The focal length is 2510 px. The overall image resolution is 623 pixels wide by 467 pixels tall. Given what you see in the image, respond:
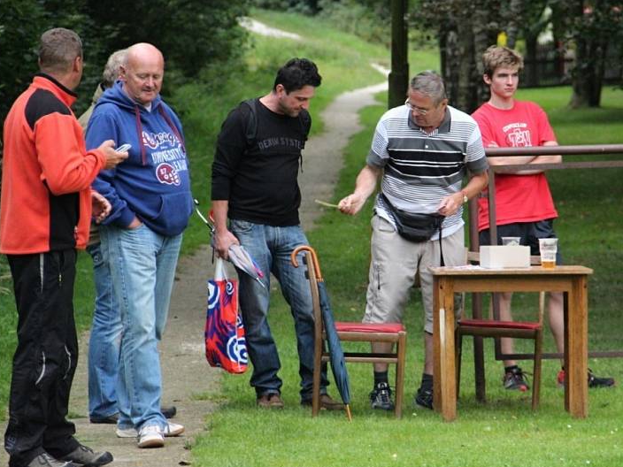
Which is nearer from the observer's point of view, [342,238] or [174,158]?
[174,158]

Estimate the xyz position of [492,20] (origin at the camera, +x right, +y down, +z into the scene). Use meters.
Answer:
(2.72, -3.19, 37.58)

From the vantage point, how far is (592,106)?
2991 inches

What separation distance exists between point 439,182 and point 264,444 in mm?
2418

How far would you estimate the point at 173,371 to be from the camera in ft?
58.8

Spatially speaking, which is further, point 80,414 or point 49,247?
point 80,414

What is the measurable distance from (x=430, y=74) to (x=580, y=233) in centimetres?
1925

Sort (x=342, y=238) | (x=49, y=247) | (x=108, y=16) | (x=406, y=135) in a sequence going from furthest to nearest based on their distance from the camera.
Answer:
(x=108, y=16) → (x=342, y=238) → (x=406, y=135) → (x=49, y=247)

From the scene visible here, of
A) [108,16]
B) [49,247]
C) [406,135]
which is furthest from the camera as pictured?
[108,16]

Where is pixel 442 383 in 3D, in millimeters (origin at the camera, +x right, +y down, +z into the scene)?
(736, 845, 14123)

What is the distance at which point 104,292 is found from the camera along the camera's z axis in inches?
558

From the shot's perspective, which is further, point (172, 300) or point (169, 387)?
point (172, 300)

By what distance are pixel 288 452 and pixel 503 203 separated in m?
4.10

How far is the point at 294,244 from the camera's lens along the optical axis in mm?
15153

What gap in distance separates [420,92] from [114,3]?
30.9 meters

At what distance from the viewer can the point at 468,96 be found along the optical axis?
133 feet

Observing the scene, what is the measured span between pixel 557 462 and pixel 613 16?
103 feet

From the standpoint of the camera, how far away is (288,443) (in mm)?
13013

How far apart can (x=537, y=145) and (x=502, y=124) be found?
268 millimetres

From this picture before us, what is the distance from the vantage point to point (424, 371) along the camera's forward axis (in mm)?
15503

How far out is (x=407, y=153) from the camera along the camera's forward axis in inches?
575

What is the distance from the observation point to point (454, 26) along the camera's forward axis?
39.5 meters

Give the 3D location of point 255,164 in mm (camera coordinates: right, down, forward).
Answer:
(-332, -405, 14800)
